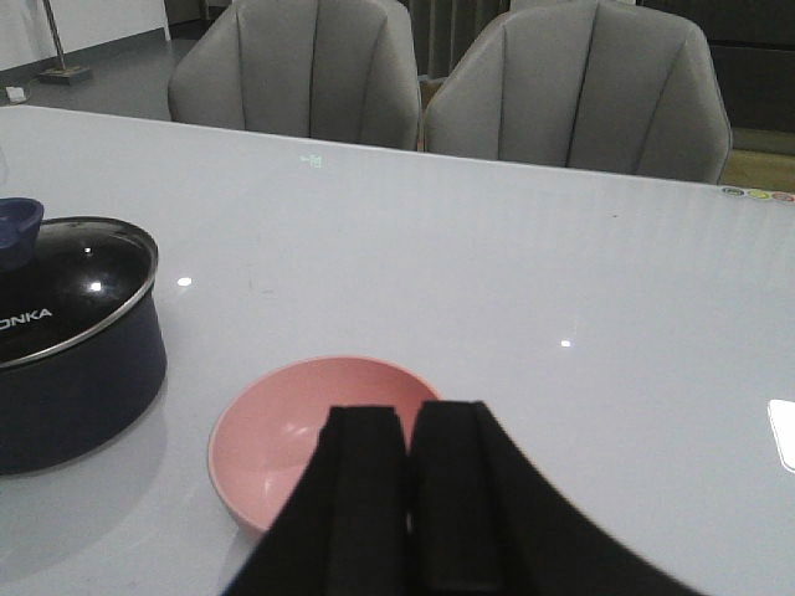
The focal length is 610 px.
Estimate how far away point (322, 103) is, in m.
1.133
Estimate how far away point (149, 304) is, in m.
0.410
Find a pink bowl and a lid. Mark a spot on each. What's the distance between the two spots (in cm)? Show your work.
Pink bowl: pixel (263, 440), depth ≈ 37.2 cm
Lid: pixel (90, 270), depth ≈ 40.4 cm
Gap across the image ≈ 16.0 cm
Depth gap = 40.4 - 37.2 = 3.2 cm
Total distance = √(gap across the image² + depth gap²) = √(16.0² + 3.2²) = 16.3 cm
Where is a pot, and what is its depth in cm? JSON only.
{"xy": [81, 340], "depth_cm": 35.6}
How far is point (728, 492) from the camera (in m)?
0.374
